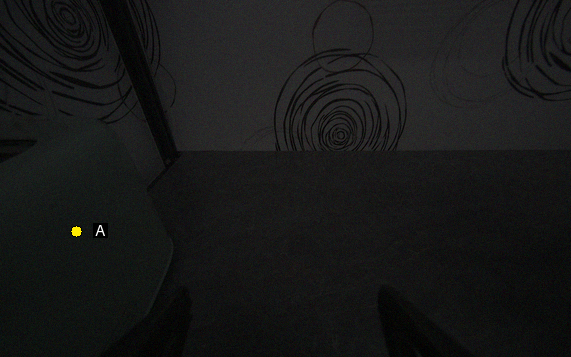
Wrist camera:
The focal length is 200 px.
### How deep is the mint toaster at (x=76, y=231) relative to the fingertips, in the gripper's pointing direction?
4 cm.

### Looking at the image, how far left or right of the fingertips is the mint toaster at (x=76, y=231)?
For the mint toaster at (x=76, y=231): 13 cm to the left.

